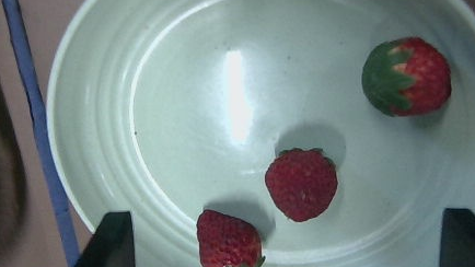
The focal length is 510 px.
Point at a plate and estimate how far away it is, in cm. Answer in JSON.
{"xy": [215, 55], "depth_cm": 21.8}
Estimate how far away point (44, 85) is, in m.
0.24
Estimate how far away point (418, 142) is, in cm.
22.1
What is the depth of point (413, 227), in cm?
23.7
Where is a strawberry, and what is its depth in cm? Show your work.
Pixel: (405, 71)
Edge pixels: (362, 76), (450, 76)
Size in pixels = 450 - 362 = 88 px
True size ≈ 3.2 cm
Distance from the camera = focal length × true size / size in pixels = 510 × 3.2 / 88 = 18.5 cm
